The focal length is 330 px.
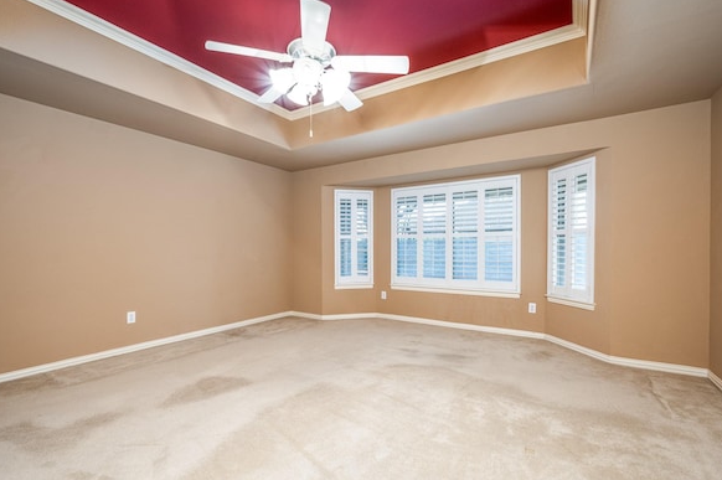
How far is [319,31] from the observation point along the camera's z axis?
7.02ft

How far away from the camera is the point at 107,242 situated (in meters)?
3.59

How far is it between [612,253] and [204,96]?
4423 mm

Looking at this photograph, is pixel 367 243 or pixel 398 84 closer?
pixel 398 84

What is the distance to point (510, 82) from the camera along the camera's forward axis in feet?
9.74

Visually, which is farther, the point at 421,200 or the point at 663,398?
the point at 421,200

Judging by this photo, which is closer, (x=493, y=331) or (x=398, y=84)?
(x=398, y=84)

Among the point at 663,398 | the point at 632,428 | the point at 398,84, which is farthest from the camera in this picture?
the point at 398,84

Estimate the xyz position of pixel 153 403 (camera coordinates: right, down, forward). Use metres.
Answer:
(-1.56, 1.23, 2.48)

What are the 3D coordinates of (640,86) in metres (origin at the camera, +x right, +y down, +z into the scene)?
(2.28, -1.25, 2.73)

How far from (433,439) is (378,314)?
355cm

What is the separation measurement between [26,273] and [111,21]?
2.34 meters

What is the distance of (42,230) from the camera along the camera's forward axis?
3170 millimetres

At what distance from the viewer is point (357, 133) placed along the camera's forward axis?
3938mm

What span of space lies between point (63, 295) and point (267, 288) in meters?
2.51

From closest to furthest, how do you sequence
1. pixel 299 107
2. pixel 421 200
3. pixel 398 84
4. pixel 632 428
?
pixel 632 428
pixel 398 84
pixel 299 107
pixel 421 200

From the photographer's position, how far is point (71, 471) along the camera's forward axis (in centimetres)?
171

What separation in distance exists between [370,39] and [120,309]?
3.74m

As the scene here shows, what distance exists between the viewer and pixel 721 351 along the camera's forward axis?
2.70 metres

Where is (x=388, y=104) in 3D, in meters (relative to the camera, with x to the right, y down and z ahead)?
(0.31, -1.48, 3.70)

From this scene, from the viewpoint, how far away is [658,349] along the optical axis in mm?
3128

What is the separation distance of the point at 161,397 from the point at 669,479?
3258mm

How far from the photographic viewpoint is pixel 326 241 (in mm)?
5412
